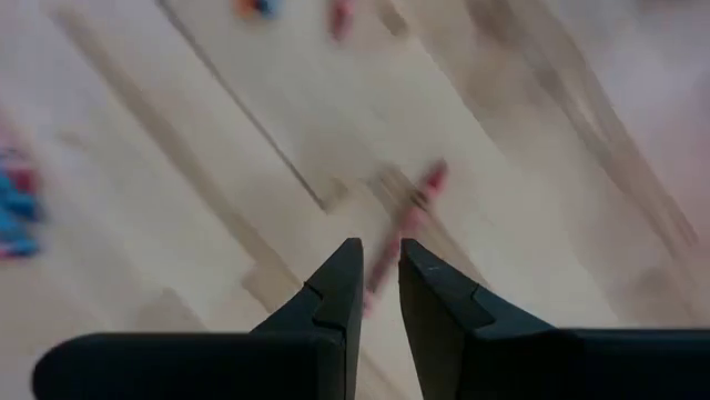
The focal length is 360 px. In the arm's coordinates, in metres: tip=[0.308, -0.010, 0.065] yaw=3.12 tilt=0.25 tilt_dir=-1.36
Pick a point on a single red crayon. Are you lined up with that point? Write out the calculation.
Single red crayon: at (405, 218)
Spot straight below the gripper: (381, 217)
Offset right in the picture ≈ 0.013 m
Offset up in the picture ≈ 0.000 m
Picture right, in the arm's axes = (cos(yaw), sin(yaw)) = (cos(3.12), sin(3.12)) = (-1.000, 0.022)
Picture up, in the arm's axes = (-sin(yaw), cos(yaw)) = (-0.022, -1.000)
Move = offset right × picture right + offset up × picture up = 0.013 × (-1.000, 0.022) + 0.000 × (-0.022, -1.000) = (-0.013, 0.000) m
Goal = tip + move = (0.308, -0.010) + (-0.013, 0.000) = (0.295, -0.010) m
Length of the move = √((-0.013)² + 0.000²) = 0.013 m
Lined up (within 0.02 m)? 0.013 < 0.02, so yes
